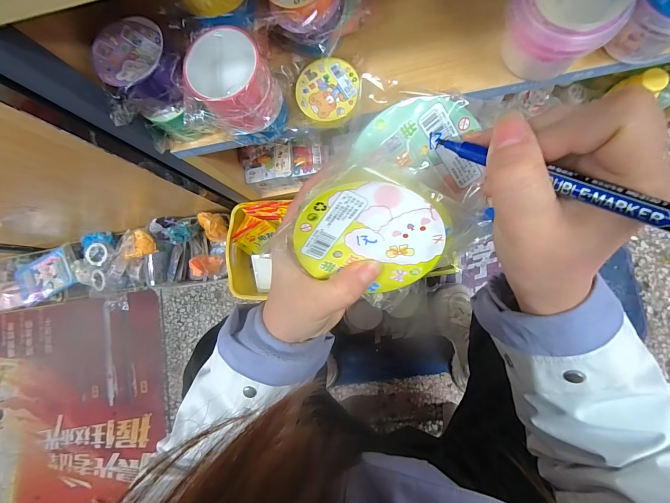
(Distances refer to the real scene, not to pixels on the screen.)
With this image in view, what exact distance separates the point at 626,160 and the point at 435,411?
0.781 m

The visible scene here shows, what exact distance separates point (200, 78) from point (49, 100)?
0.151 metres

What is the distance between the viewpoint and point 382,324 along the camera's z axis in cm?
75.4

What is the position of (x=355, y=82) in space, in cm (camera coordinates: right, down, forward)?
(2.6, -21.9, 41.4)

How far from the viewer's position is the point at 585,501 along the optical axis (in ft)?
0.736

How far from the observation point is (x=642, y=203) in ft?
0.384

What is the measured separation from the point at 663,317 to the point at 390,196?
910 millimetres

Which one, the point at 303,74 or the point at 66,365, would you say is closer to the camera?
the point at 303,74

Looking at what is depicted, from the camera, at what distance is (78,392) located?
35.67 inches

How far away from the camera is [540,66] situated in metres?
0.392

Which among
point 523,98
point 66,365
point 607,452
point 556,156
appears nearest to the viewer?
point 556,156

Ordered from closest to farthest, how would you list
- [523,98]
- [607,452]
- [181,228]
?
1. [607,452]
2. [523,98]
3. [181,228]

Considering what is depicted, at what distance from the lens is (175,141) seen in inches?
18.19

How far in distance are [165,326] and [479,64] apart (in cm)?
91.4

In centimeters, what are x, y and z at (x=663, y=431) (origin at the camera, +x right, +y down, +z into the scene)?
(21.2, 11.6, 20.6)

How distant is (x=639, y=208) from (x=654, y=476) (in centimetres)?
20.1

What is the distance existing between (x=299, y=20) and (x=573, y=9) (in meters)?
0.269

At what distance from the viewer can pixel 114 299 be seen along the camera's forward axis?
88.2cm

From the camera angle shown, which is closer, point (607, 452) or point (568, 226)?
point (568, 226)

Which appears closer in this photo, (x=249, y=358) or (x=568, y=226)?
(x=568, y=226)

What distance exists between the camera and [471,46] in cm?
41.7

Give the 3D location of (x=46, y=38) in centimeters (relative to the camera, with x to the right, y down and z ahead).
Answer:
(-29.0, -21.5, 32.2)

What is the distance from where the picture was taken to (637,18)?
13.64 inches
